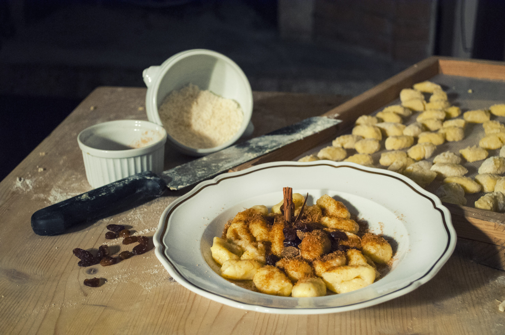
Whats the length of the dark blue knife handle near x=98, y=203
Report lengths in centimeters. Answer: 12.0 cm.
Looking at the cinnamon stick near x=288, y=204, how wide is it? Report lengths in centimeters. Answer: 0.9 cm.
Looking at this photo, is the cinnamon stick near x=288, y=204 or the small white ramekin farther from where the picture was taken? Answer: The small white ramekin.
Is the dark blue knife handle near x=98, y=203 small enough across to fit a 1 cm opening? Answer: No.
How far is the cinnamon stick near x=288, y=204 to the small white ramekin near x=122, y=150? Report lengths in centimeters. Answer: 21.9 cm.
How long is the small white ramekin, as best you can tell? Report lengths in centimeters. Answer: 8.1 cm.
